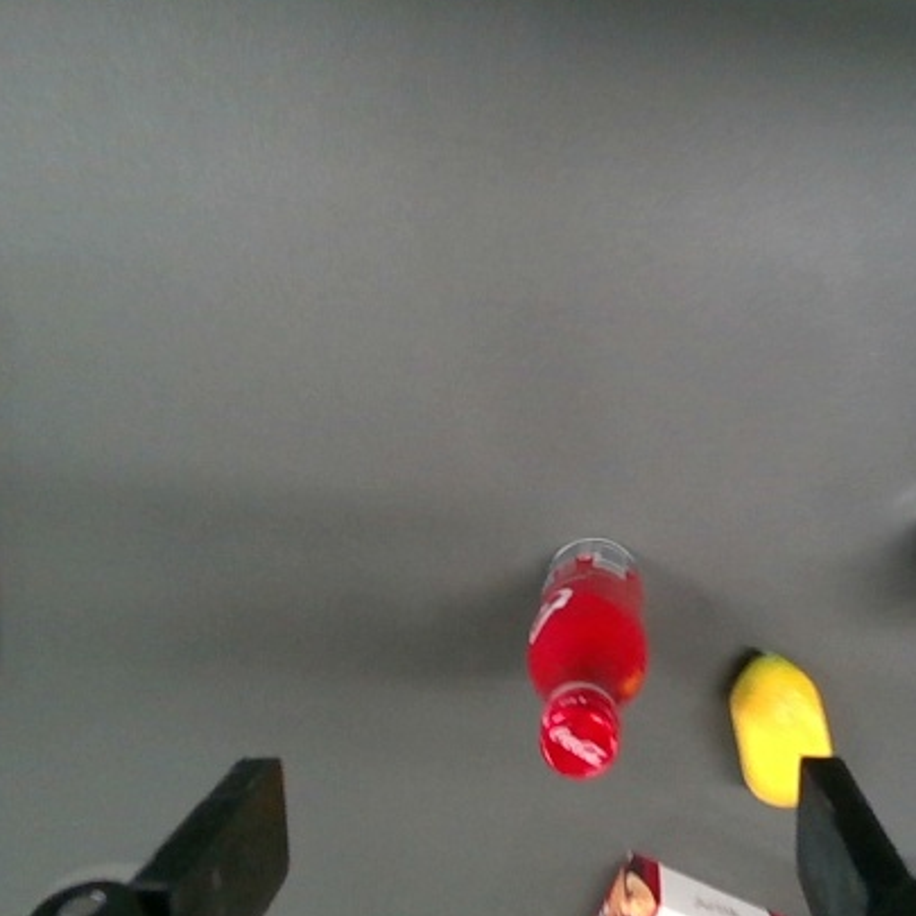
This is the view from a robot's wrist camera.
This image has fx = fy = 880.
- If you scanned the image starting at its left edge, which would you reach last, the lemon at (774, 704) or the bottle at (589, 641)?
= the lemon
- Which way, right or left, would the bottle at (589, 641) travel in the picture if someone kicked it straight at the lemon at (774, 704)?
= right
